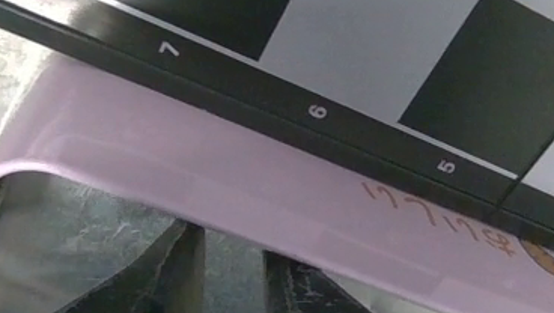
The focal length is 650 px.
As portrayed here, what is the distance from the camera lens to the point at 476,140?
13.7 cm

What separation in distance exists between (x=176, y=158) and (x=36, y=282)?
0.077 meters

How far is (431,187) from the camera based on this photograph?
0.469 ft

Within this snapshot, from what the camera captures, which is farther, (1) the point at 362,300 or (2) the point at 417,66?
(1) the point at 362,300

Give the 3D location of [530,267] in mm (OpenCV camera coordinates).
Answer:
(56, 24, 145)

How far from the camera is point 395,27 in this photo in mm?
123

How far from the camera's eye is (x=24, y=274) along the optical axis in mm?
164

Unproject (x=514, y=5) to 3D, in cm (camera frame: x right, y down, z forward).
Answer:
(4.4, -2.8, 12.2)

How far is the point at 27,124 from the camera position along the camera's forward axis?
0.107 meters

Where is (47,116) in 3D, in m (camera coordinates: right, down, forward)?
(-0.039, -0.007, 0.108)

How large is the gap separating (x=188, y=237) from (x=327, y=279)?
3.2 cm

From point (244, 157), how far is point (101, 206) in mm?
50

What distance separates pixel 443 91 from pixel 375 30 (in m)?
0.020

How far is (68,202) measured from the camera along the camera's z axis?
154mm

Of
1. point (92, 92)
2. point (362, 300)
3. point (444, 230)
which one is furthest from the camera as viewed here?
point (362, 300)

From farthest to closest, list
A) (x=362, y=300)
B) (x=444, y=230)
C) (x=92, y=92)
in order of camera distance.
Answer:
(x=362, y=300), (x=444, y=230), (x=92, y=92)

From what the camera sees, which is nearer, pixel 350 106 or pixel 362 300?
pixel 350 106

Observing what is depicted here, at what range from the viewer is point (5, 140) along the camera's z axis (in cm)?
10.4

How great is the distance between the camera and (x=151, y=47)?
12.2 cm

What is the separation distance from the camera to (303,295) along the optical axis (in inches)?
3.78

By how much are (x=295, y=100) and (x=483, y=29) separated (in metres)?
0.038

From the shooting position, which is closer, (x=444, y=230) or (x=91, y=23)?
(x=91, y=23)

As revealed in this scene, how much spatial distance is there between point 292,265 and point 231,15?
0.047 metres
